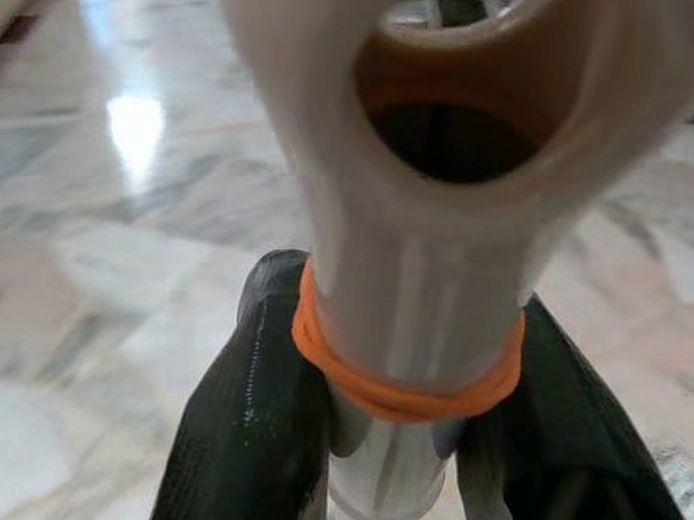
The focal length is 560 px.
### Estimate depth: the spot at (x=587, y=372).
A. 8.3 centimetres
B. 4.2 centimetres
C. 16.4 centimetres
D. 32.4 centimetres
A

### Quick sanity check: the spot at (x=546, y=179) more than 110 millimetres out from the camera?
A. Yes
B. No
B

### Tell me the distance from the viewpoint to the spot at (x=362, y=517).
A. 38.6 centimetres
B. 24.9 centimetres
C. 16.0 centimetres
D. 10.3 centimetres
D

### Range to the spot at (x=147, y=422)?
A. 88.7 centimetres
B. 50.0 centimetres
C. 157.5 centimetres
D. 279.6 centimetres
A

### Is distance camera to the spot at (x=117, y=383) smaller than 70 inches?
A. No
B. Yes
B

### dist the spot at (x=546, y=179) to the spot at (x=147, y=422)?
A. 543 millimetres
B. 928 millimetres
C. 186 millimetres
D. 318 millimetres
B

